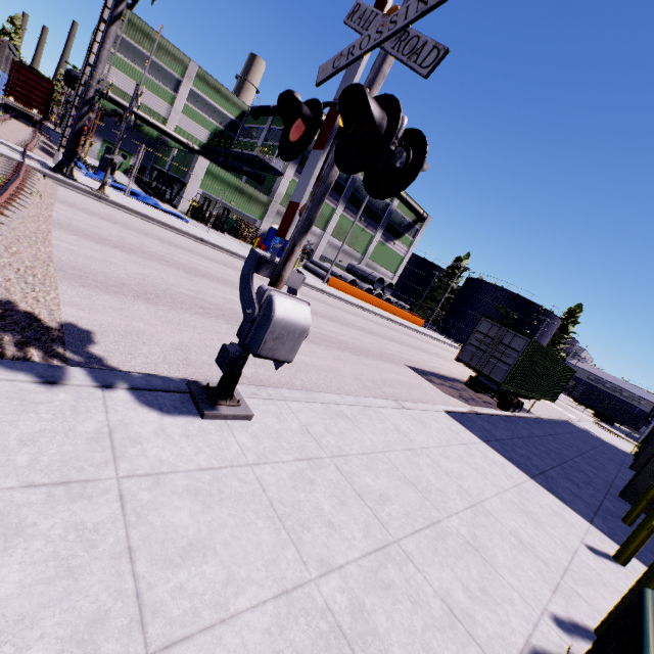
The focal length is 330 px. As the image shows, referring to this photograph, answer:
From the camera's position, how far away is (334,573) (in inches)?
109

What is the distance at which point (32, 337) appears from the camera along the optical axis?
4.00 meters

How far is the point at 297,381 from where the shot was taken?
695 centimetres

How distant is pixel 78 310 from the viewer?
17.2ft

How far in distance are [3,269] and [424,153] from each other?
20.6ft

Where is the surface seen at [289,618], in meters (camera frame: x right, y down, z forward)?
(-0.26, 2.03, 2.28)

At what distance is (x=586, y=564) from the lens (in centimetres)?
512

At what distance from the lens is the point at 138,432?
3.15m

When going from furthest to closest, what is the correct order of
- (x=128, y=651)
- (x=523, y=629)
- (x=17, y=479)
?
(x=523, y=629) > (x=17, y=479) > (x=128, y=651)

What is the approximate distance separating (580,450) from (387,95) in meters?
18.3

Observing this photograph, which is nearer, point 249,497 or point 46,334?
point 249,497

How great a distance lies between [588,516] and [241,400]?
26.7 ft

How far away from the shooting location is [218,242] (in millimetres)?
20438

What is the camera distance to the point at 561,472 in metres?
9.62

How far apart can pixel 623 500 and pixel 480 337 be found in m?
6.93

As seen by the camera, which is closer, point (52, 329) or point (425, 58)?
point (425, 58)

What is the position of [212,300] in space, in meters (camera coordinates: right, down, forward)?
(-3.27, -0.74, 9.30)

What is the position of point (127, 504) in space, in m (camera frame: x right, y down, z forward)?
(-1.50, 1.33, 2.46)

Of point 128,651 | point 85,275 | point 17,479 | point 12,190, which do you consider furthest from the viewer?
point 12,190

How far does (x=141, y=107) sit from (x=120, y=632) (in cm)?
4857

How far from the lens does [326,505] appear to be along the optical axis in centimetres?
350

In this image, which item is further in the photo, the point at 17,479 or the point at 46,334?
the point at 46,334

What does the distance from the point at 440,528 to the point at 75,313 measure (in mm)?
6121
